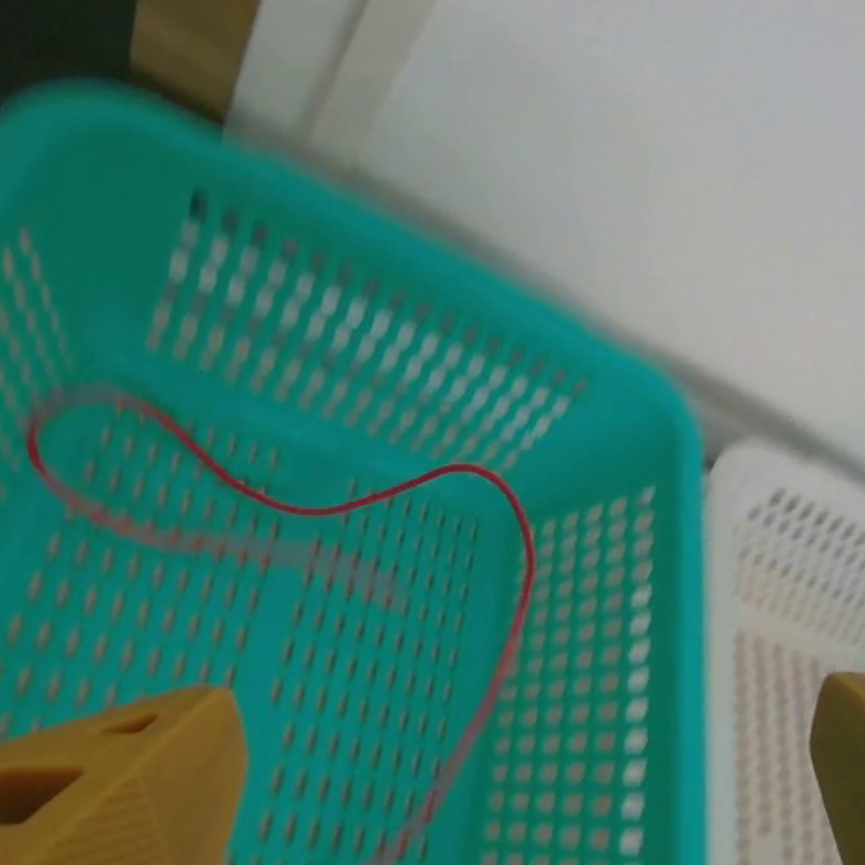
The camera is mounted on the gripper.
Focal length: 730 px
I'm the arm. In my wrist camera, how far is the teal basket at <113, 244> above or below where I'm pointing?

Up: 2.7cm.

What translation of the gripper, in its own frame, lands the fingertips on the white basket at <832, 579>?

Right: 17.1cm; down: 16.9cm; forward: 25.7cm.

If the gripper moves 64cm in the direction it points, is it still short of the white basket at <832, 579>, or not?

No.

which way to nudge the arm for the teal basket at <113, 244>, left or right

Left.

